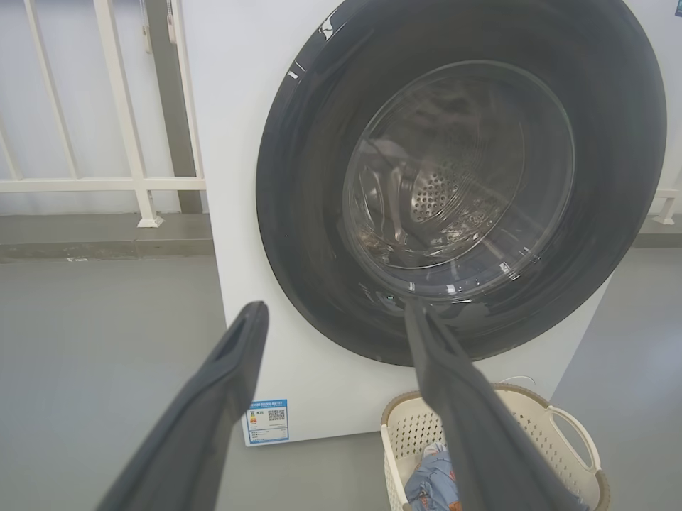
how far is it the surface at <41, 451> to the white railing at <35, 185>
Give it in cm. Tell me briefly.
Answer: About 85.4 cm, straight-line.
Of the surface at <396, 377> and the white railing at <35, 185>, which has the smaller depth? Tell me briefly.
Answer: Pretty sure it's the surface at <396, 377>.
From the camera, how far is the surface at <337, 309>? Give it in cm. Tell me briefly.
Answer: Looks like 43.9 cm.
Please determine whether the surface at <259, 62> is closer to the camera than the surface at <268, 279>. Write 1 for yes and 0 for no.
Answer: 1
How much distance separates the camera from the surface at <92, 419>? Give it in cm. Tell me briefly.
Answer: About 63.9 cm.
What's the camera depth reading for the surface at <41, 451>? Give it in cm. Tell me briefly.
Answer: I'd estimate 57.8 cm.
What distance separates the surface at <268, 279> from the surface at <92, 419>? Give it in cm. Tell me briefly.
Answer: Close to 50.3 cm.
